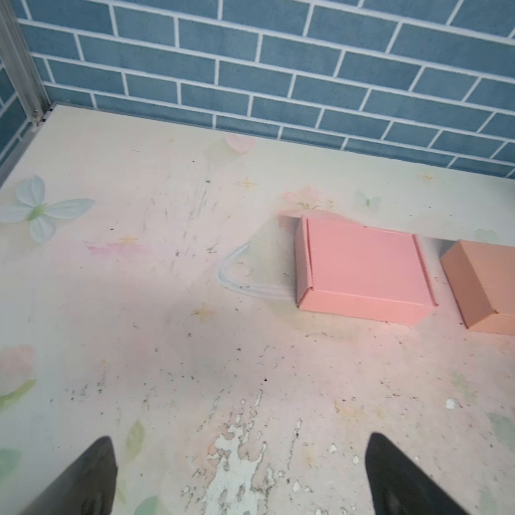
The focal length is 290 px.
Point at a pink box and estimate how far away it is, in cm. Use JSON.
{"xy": [362, 271], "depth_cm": 34.0}
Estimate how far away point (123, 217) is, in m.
0.392
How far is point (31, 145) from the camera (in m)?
0.440
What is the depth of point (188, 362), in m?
0.307
